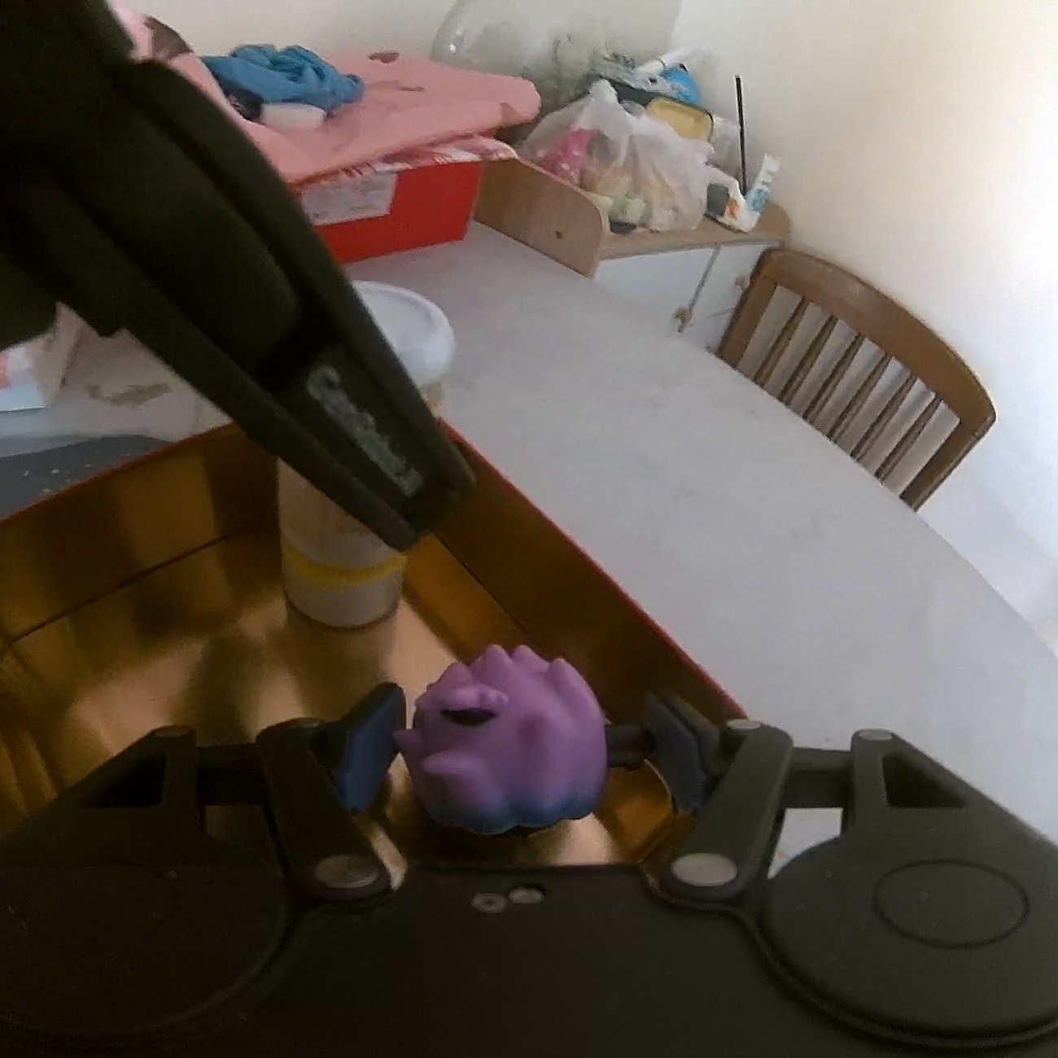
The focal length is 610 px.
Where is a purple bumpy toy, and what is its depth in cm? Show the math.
Location: (501, 747)
Edge pixels: (411, 775), (599, 708)
Apparent size = √((599 - 411)² + (775 - 708)²) = 200 px
Real size ≈ 4.2 cm
Depth = focal length · real size / apparent size = 610 · 4.2 / 200 = 12.8 cm
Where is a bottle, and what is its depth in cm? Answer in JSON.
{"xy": [343, 578], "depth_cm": 18.5}
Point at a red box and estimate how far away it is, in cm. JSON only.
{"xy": [411, 200], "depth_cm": 39.9}
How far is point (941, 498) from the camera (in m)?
0.889
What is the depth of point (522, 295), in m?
0.427
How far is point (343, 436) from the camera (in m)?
0.072
